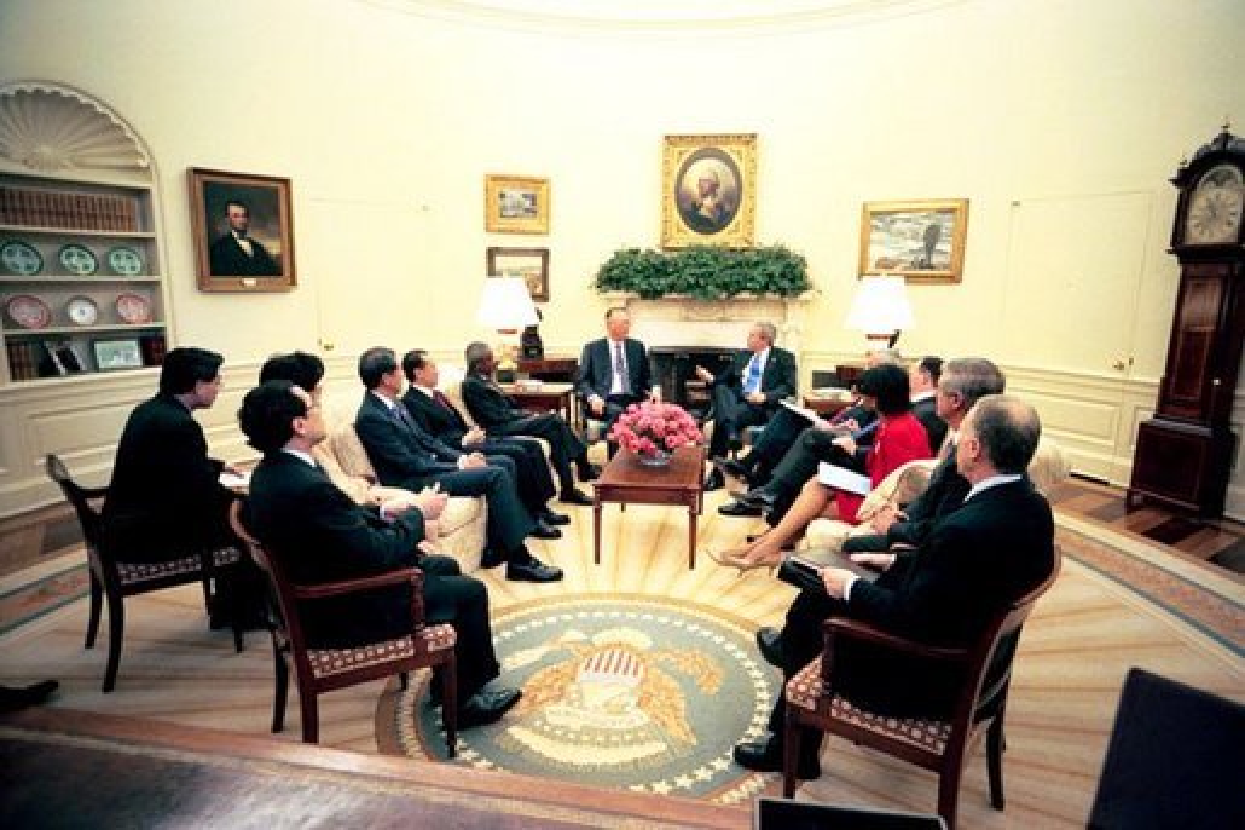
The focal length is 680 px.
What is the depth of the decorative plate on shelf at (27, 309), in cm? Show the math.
Edges: (4, 311), (51, 312)
Actual span: about 36.6 cm
Apparent span = sqrt((51 - 4)^2 + (312 - 311)^2) = 47 px
Depth = focal length * actual span / apparent span = 680 * 36.6 / 47 = 529.5 cm
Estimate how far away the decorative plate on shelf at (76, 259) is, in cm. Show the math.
Edges: (58, 259), (98, 259)
Actual span: about 32.6 cm
Apparent span = 98 - 58 = 40 px
Depth = focal length * actual span / apparent span = 680 * 32.6 / 40 = 554.2 cm
